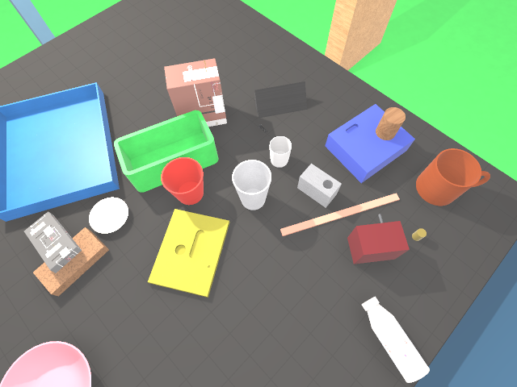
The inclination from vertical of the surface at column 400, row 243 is 90°.
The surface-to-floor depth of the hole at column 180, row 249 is 0.7 centimeters.
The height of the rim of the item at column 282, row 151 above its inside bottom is 5.3 centimeters.
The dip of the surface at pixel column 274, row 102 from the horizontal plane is 52°.
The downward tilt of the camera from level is 65°.
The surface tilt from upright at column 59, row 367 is 86°.
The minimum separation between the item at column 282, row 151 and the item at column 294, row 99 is 10.9 centimeters.
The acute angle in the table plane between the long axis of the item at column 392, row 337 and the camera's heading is 27°.
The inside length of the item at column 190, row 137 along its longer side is 18.1 centimeters.
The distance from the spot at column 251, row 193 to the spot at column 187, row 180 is 14.9 centimeters.
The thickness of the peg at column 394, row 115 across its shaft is 4.4 centimeters.
